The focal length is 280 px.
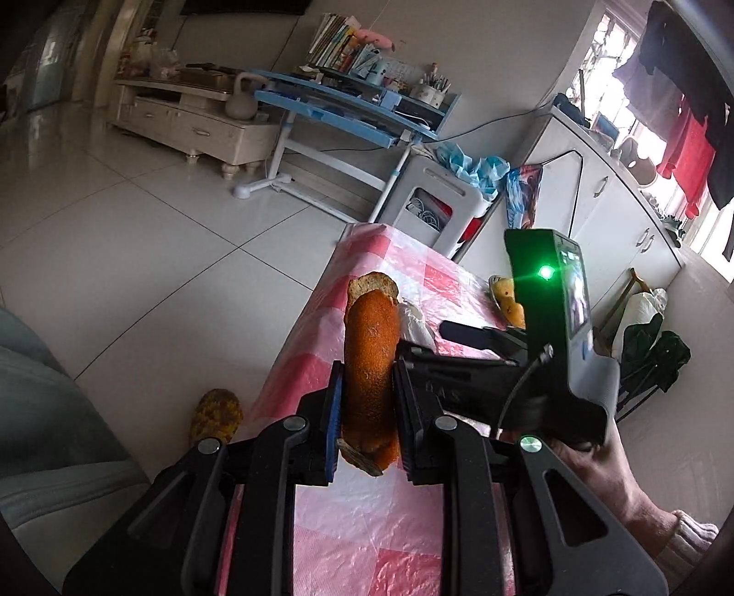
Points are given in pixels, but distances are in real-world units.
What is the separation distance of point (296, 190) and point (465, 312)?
1.285m

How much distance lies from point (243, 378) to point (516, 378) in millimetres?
620

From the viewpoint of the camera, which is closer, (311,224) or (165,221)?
(165,221)

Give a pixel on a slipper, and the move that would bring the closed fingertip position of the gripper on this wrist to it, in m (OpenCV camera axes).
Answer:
(216, 413), offset (-0.294, 0.193, 0.341)

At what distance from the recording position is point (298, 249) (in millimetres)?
1062

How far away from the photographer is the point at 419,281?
335 mm

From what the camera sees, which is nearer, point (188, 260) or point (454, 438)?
point (454, 438)

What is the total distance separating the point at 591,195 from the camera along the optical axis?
905 millimetres

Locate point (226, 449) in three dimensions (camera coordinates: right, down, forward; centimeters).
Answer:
(-4.2, 4.6, 7.0)

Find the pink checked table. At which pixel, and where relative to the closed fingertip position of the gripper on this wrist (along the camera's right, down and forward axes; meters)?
(441,284), offset (0.098, -0.052, 0.224)

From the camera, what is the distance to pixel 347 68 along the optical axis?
1.018 metres

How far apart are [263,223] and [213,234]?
0.239 meters

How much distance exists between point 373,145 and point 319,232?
20.87 inches

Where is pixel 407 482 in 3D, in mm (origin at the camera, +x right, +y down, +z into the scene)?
(27, 117, 150)

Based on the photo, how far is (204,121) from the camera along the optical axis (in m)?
1.048

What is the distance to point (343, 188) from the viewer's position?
141.4cm

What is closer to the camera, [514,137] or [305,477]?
[305,477]

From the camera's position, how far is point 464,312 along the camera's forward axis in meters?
0.331

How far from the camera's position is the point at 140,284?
0.626m

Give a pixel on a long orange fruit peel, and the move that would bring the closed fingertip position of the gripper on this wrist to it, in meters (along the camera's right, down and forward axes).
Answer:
(370,362), offset (0.003, -0.009, -0.018)
